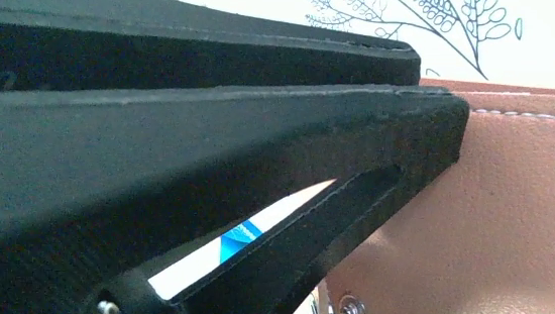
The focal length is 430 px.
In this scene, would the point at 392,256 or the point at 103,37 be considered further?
the point at 392,256

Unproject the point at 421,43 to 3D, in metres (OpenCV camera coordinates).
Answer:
(0.032, -0.025, 0.095)

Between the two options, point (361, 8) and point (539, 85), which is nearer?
point (539, 85)

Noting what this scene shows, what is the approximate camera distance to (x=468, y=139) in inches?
2.91

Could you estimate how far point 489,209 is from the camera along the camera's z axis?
0.238 ft

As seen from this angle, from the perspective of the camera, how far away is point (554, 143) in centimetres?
6.3

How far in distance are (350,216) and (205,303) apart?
0.098 feet

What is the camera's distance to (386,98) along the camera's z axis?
6.2 cm

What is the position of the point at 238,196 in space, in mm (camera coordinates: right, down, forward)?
(-4, 4, 49)

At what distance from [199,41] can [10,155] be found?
0.105 ft

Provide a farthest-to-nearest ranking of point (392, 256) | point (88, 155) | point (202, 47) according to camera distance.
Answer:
point (392, 256), point (202, 47), point (88, 155)

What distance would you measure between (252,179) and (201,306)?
0.04 metres

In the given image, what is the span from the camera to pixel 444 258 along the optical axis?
8.0 centimetres

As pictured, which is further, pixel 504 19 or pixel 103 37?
pixel 504 19

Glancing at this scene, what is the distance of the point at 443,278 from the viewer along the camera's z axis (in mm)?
81

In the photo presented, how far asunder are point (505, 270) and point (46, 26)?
0.08 meters

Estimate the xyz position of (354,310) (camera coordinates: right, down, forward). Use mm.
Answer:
(18, 37, 100)

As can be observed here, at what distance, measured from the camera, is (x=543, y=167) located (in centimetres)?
6.5

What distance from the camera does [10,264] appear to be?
35mm

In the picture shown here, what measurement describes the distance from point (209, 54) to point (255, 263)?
0.04 meters

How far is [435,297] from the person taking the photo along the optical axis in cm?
8.3

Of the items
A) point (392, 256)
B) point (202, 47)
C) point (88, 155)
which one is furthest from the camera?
point (392, 256)
